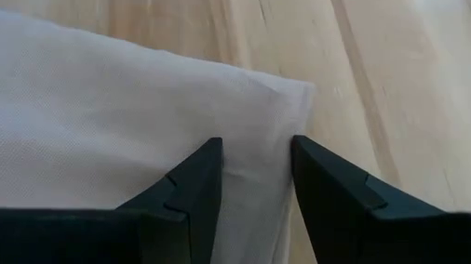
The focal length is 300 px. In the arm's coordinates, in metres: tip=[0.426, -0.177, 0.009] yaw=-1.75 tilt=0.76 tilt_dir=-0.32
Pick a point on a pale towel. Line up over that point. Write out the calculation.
Pale towel: pixel (71, 117)
Spot straight below the gripper: (257, 156)
Gap right in the image: about -0.072 m
Gap up in the image: about 0.013 m
Image right, in the arm's axes = (cos(yaw), sin(yaw)) = (cos(-1.75), sin(-1.75)) = (-0.178, -0.984)
Image up, in the arm's axes = (-sin(yaw), cos(yaw)) = (0.984, -0.178)
Move = gap right * image right + gap up * image up = -0.072 * (-0.178, -0.984) + 0.013 * (0.984, -0.178) = (0.026, 0.069) m
Goal = tip + move = (0.426, -0.177) + (0.026, 0.069) = (0.452, -0.108) m
Length of the move = sqrt(0.026^2 + 0.069^2) = 0.074 m
Lined up before moving (within 0.02 m)? 0.074 >= 0.02, so no
